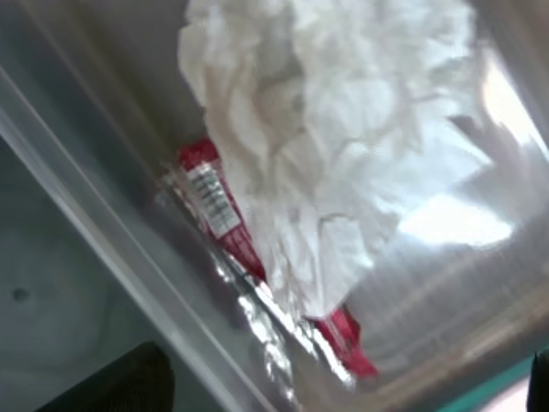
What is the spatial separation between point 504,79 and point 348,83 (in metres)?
0.089

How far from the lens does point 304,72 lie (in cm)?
21.9

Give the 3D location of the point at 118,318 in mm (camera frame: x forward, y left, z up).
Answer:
(286, 81, -59)

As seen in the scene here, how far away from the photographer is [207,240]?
0.238 meters

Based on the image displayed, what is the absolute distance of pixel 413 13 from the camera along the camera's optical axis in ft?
0.695

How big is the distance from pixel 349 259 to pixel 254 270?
0.044m

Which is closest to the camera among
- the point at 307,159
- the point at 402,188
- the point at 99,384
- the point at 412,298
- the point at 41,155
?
the point at 99,384

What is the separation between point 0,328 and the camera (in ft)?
0.949

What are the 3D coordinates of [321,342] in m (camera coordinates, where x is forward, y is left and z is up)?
(0.243, -0.023, -0.064)

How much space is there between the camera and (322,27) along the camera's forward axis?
0.706 ft

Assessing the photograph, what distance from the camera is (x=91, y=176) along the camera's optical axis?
7.02 inches

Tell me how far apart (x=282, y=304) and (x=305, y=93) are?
0.095 meters

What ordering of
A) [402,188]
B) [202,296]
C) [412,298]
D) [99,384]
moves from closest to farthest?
[99,384] → [202,296] → [402,188] → [412,298]

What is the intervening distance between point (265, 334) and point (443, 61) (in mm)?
150

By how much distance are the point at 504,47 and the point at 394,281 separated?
13.5 centimetres

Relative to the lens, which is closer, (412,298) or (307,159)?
(307,159)

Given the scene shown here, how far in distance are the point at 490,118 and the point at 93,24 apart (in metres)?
0.200

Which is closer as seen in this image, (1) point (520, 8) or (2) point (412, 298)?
(1) point (520, 8)

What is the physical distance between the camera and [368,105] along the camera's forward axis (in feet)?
0.738

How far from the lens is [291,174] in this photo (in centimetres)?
22.1

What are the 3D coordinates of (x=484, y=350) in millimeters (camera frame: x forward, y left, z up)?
(279, -120, -83)

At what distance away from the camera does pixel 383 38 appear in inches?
8.51

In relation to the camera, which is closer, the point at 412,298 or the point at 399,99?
the point at 399,99
